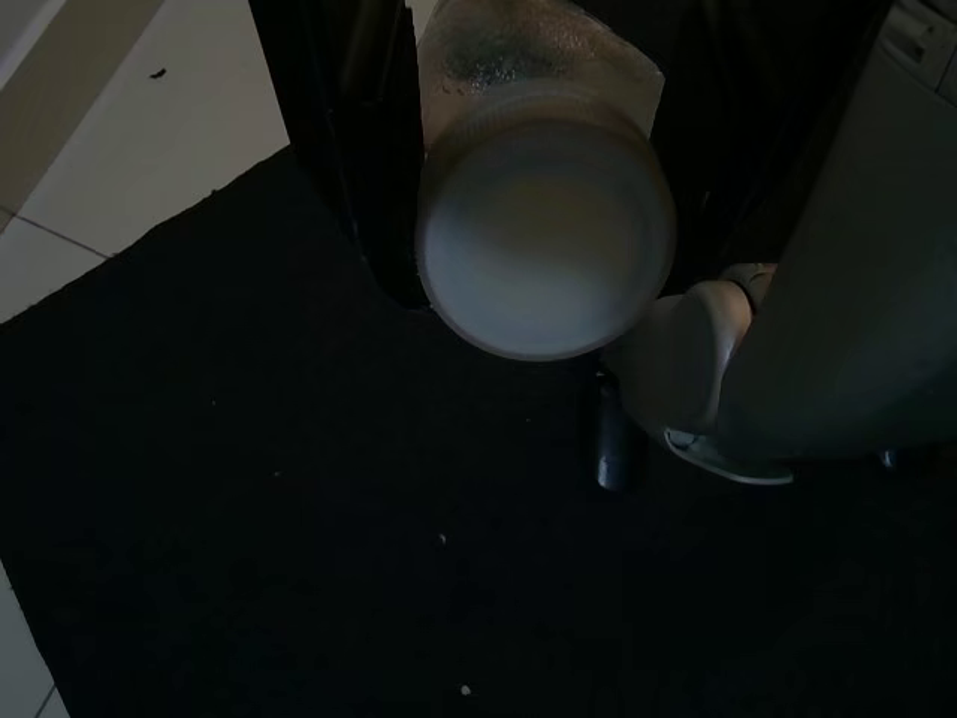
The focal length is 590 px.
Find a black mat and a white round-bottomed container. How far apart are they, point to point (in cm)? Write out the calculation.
Black mat: pixel (301, 495), depth ≈ 55.8 cm
White round-bottomed container: pixel (546, 241), depth ≈ 7.8 cm
Difference across the image ≈ 22.2 cm
Depth difference = 55.8 − 7.8 = 48.0 cm
Distance = √(difference across the image² + depth difference²) = √(22.2² + 48.0²) = 52.9 cm
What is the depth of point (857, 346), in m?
0.173
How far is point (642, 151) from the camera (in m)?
0.073
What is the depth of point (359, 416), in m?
0.574
